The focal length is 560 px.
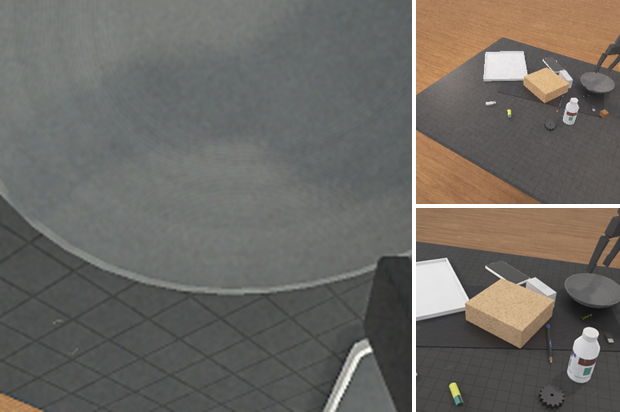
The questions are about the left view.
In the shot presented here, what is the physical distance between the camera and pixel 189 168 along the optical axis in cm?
19.3

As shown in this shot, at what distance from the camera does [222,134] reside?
0.630 ft

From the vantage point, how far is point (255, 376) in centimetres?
32.8

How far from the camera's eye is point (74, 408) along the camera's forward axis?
0.328 metres
